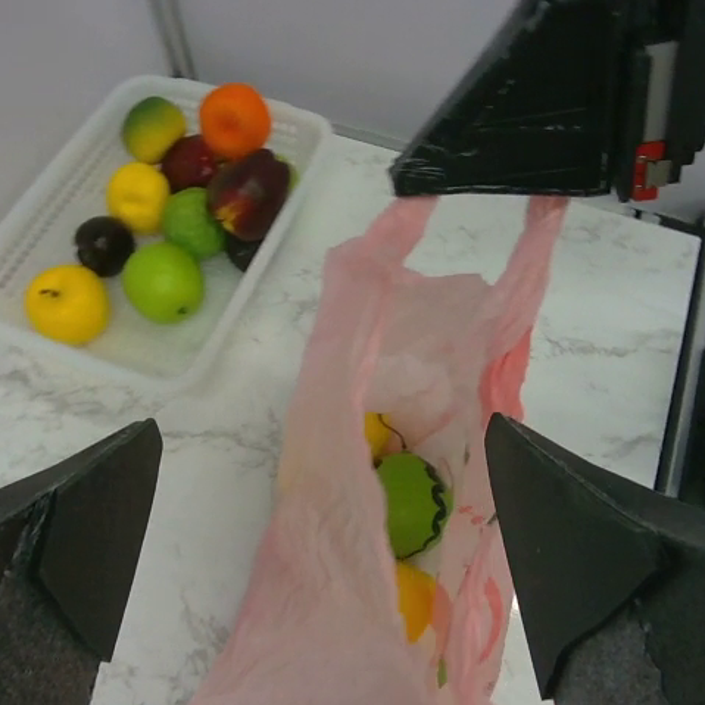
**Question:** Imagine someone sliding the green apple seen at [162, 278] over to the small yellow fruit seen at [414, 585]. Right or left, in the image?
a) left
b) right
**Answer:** b) right

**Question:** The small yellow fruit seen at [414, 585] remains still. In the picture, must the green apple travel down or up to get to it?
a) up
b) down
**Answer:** b) down

